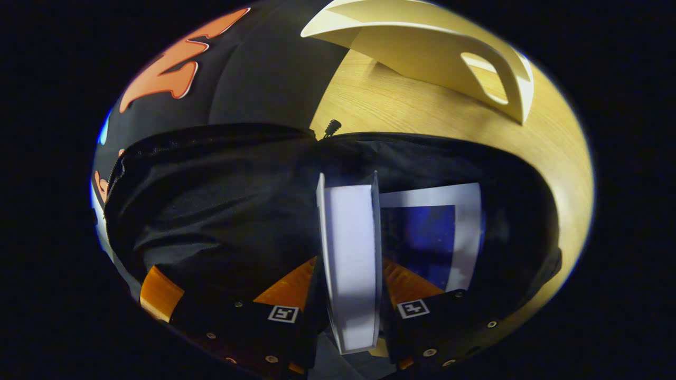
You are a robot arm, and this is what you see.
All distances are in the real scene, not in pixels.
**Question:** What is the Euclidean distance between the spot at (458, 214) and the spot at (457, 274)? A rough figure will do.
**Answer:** 8 cm

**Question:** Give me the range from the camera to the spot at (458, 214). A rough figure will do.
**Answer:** 13 cm

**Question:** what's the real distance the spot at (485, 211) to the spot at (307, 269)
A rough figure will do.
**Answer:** 17 cm

